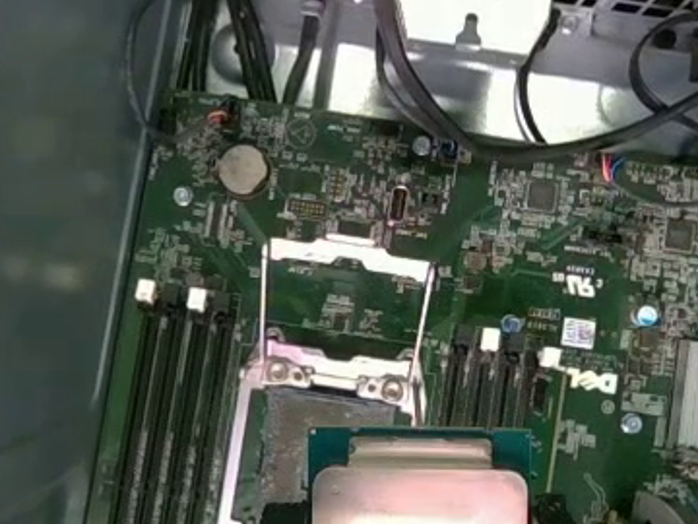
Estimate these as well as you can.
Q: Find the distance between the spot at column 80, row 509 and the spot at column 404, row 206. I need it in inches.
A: 7 in
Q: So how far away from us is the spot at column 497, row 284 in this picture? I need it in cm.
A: 31 cm
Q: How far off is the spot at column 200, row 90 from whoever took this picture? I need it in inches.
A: 13 in
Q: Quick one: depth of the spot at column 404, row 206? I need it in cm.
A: 32 cm
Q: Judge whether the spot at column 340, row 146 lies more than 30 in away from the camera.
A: no
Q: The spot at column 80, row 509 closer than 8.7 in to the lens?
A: no
